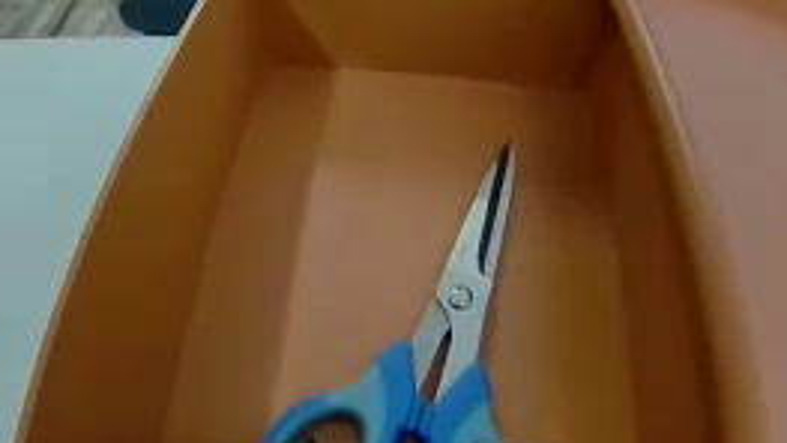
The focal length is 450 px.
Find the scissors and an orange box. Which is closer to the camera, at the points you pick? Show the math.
Scissors: at (387, 405), depth ≈ 11.4 cm
Orange box: at (758, 291), depth ≈ 7.8 cm
Depths: 7.8 < 11.4
Closer: orange box
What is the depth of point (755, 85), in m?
0.11
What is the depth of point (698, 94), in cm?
10.3
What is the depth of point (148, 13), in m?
0.72
